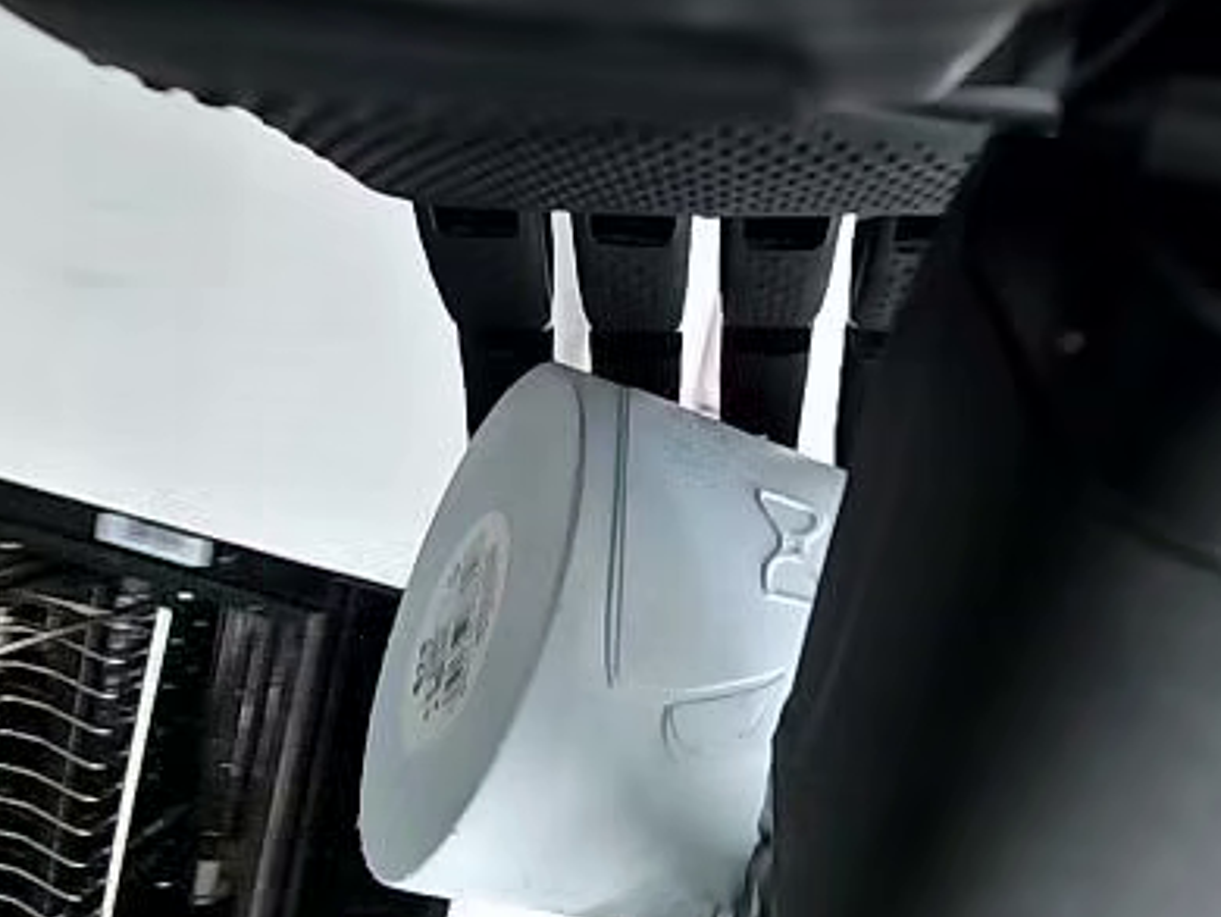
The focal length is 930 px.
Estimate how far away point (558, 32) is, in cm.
5.0
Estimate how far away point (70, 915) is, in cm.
54.9
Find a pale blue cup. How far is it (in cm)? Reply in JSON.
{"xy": [646, 627], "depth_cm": 10.8}
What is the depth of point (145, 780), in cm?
52.8
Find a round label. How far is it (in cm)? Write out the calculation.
Pixel: (458, 614)
Edge pixels: (429, 741), (486, 513)
Apparent span = √((486 − 429)² + (741 − 513)²) = 235 px
True span ≈ 3.0 cm
Depth = focal length × true span ÷ apparent span = 930 × 3.0 ÷ 235 = 11.9 cm
